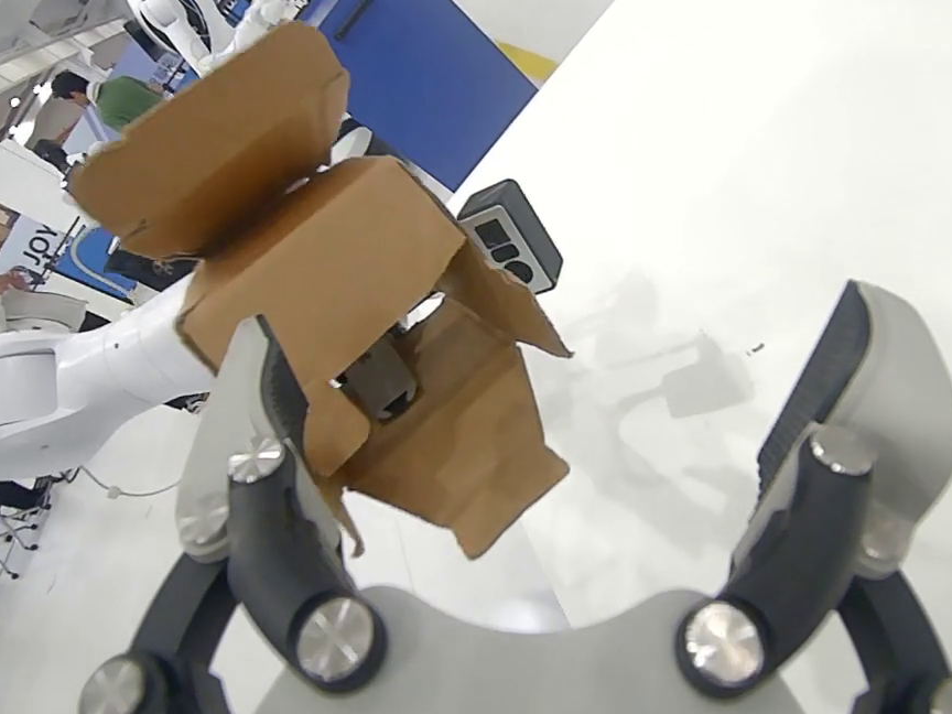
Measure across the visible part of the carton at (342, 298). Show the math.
Physical size ~ 16.3 cm
Edges: (177, 95), (519, 514)
Apparent size = sqrt((519 - 177)**2 + (514 - 95)**2) = 541 px
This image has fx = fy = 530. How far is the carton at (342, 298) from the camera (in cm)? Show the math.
Distance = focal length * physical size / apparent size = 530 * 16.3 / 541 = 16.0 cm
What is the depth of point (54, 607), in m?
2.978
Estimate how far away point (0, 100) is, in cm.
483.0
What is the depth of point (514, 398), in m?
0.195
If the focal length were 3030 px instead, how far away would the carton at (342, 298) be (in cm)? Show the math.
Distance = focal length * physical size / apparent size = 3030 * 16.3 / 541 = 91.3 cm
